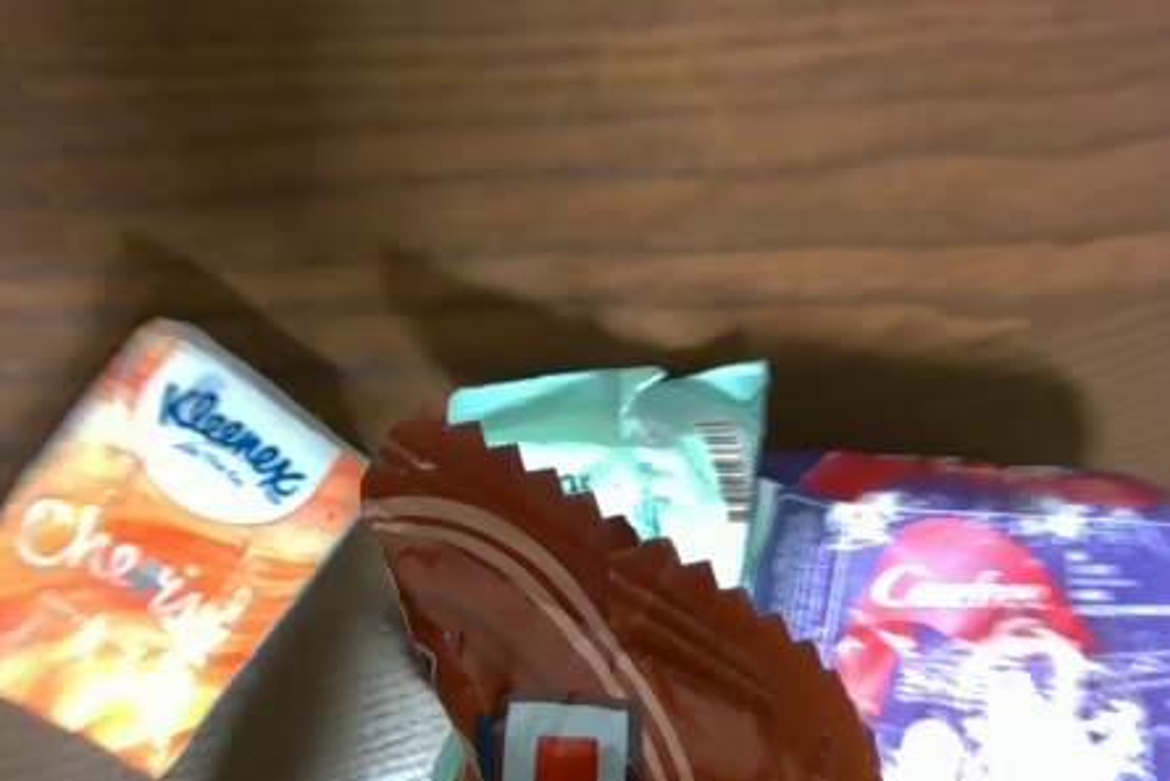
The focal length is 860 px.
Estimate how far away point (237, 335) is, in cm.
18.2
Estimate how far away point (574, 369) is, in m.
0.20
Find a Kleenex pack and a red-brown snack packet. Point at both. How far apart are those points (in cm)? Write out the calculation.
Kleenex pack: pixel (135, 579), depth: about 15.6 cm
Red-brown snack packet: pixel (608, 656), depth: about 8.0 cm
Difference across the image: about 8.4 cm
Depth difference = 15.6 - 8.0 = 7.6 cm
Straight-line distance = sqrt(difference across the image^2 + depth difference^2) = sqrt(8.4^2 + 7.6^2) = 11.3 cm
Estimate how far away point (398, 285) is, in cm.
19.0
